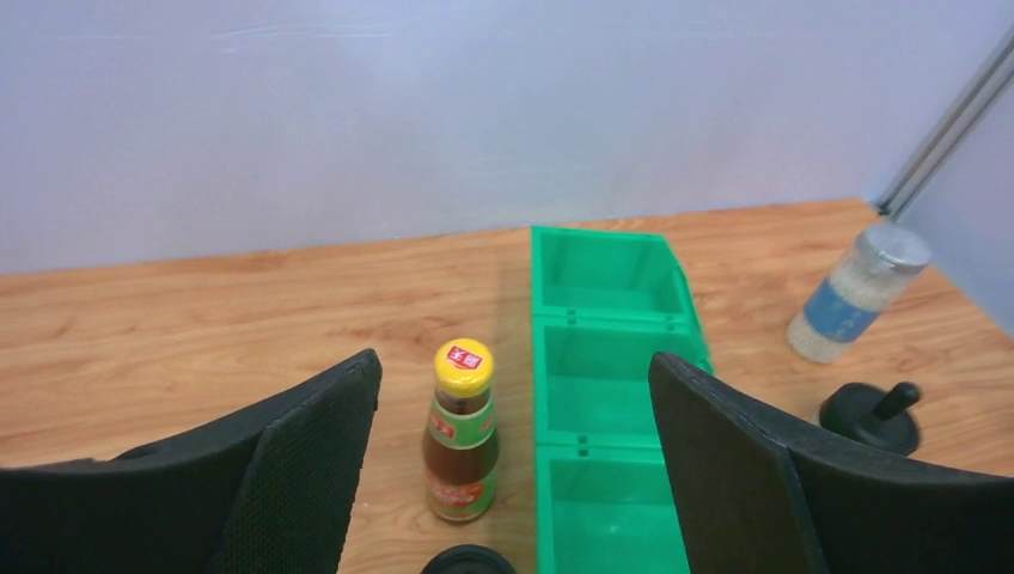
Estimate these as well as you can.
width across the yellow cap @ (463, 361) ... 3.1 cm
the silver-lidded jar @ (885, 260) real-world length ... 15.7 cm
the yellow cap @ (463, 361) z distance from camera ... 28.0 cm
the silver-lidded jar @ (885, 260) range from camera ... 44.6 cm
